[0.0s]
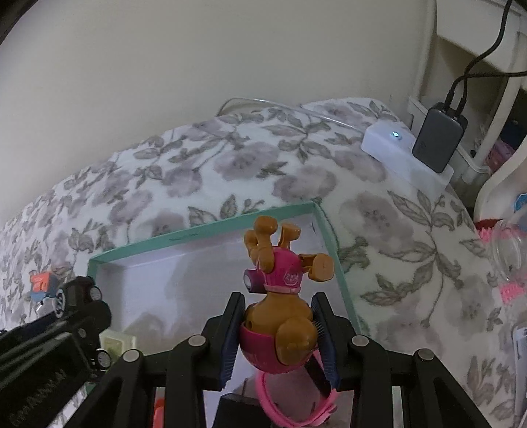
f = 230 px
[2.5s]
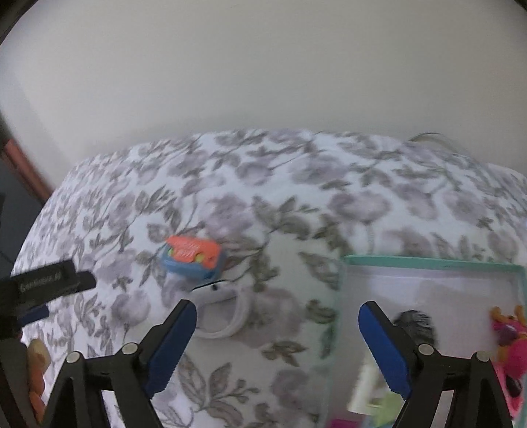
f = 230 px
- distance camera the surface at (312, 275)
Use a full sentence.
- The camera is separated from the surface at (312, 275) by 20.0 cm.
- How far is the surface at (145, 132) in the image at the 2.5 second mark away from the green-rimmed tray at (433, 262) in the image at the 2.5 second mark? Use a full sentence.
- From the surface at (145, 132) in the image at the 2.5 second mark to the green-rimmed tray at (433, 262) in the image at the 2.5 second mark it is 59.8 cm.
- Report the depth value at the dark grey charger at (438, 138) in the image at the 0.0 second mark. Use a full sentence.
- The dark grey charger at (438, 138) in the image at the 0.0 second mark is at a depth of 16.3 cm.
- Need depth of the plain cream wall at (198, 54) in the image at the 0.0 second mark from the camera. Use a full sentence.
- Measured from the camera, the plain cream wall at (198, 54) in the image at the 0.0 second mark is 27.8 cm away.
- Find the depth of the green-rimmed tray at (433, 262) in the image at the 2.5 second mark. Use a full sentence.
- Relative to the camera, the green-rimmed tray at (433, 262) in the image at the 2.5 second mark sits at a depth of 15.4 cm.
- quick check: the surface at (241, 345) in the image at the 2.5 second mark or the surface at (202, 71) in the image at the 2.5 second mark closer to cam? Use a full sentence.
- From the camera's viewpoint, the closer of the surface at (241, 345) in the image at the 2.5 second mark and the surface at (202, 71) in the image at the 2.5 second mark is the surface at (241, 345) in the image at the 2.5 second mark.
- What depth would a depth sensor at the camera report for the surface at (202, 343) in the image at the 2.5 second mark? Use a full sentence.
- The distance between the camera and the surface at (202, 343) in the image at the 2.5 second mark comes out to 17.7 cm.
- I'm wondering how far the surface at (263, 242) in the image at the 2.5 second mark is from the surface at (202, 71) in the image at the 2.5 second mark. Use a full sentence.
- The vector from the surface at (202, 71) in the image at the 2.5 second mark to the surface at (263, 242) in the image at the 2.5 second mark has a length of 33.3 cm.
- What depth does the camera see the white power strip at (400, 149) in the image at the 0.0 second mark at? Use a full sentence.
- Measured from the camera, the white power strip at (400, 149) in the image at the 0.0 second mark is 21.2 cm away.
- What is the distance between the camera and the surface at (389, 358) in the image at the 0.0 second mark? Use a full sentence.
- The distance from the camera to the surface at (389, 358) in the image at the 0.0 second mark is 5.9 cm.
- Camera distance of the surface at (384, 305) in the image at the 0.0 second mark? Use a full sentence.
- The z-distance from the camera to the surface at (384, 305) in the image at the 0.0 second mark is 15.1 cm.
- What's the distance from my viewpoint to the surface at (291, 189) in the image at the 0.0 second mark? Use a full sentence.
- The surface at (291, 189) in the image at the 0.0 second mark appears at a camera distance of 23.0 cm.
